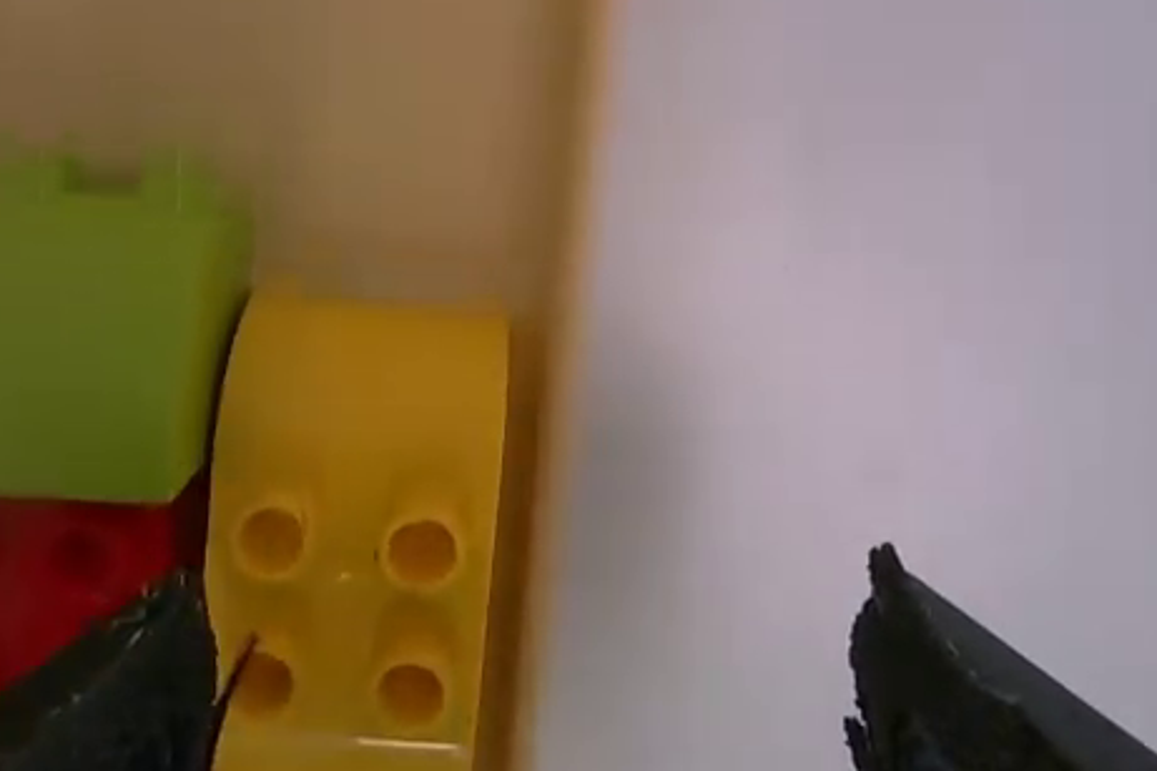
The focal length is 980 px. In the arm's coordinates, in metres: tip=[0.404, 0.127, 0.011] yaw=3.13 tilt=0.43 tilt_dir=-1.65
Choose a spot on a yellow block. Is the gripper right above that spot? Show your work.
Yellow block: at (367, 538)
Spot straight below the gripper: (519, 527)
Error right in the picture ≈ -0.016 m
Error up in the picture ≈ 0.006 m
Picture right, in the arm's axes = (cos(yaw), sin(yaw)) = (cos(3.13), sin(3.13)) = (-1.000, 0.012)
Picture up, in the arm's axes = (-sin(yaw), cos(yaw)) = (-0.012, -1.000)
Move = error right × picture right + error up × picture up = -0.016 × (-1.000, 0.012) + 0.006 × (-0.012, -1.000) = (0.016, -0.006) m
Target = tip + move = (0.404, 0.127) + (0.016, -0.006) = (0.420, 0.121) m
Length of the move = √(0.016² + (-0.006)²) = 0.017 m
Lined up (within 0.02 m)? 0.017 < 0.02, so yes
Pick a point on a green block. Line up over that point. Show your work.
Green block: at (38, 327)
Spot straight below the gripper: (519, 527)
Error right in the picture ≈ -0.048 m
Error up in the picture ≈ 0.028 m
Picture right, in the arm's axes = (cos(yaw), sin(yaw)) = (cos(3.13), sin(3.13)) = (-1.000, 0.012)
Picture up, in the arm's axes = (-sin(yaw), cos(yaw)) = (-0.012, -1.000)
Move = error right × picture right + error up × picture up = -0.048 × (-1.000, 0.012) + 0.028 × (-0.012, -1.000) = (0.048, -0.029) m
Target = tip + move = (0.404, 0.127) + (0.048, -0.029) = (0.452, 0.098) m
Length of the move = √(0.048² + (-0.029)²) = 0.056 m
Lined up before moving (within 0.02 m)? 0.056 ≥ 0.02, so no
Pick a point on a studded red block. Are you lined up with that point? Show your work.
Studded red block: at (11, 603)
Spot straight below the gripper: (519, 527)
Error right in the picture ≈ -0.055 m
Error up in the picture ≈ -0.002 m
Picture right, in the arm's axes = (cos(yaw), sin(yaw)) = (cos(3.13), sin(3.13)) = (-1.000, 0.012)
Picture up, in the arm's axes = (-sin(yaw), cos(yaw)) = (-0.012, -1.000)
Move = error right × picture right + error up × picture up = -0.055 × (-1.000, 0.012) + (-0.002) × (-0.012, -1.000) = (0.055, 0.001) m
Target = tip + move = (0.404, 0.127) + (0.055, 0.001) = (0.459, 0.128) m
Length of the move = √(0.055² + 0.001²) = 0.055 m
Lined up (within 0.02 m)? 0.055 ≥ 0.02, so no
